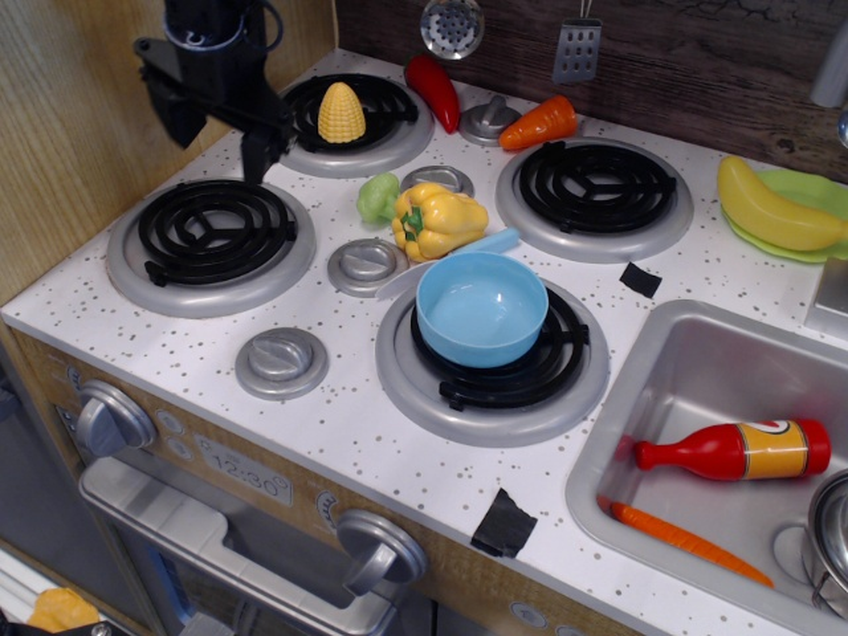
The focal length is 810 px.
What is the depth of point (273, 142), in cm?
46.8
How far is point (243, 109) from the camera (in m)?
0.449
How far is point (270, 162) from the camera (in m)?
0.509
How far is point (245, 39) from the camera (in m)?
0.435
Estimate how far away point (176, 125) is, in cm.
49.1
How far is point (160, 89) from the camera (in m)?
0.467
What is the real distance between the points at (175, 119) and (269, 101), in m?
0.071
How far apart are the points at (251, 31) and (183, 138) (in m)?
0.100
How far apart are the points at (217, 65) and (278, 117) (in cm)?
4.3
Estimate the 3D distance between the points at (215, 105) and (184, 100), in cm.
2.1
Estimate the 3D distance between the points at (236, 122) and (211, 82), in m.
0.036
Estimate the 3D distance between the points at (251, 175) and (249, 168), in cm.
0.7
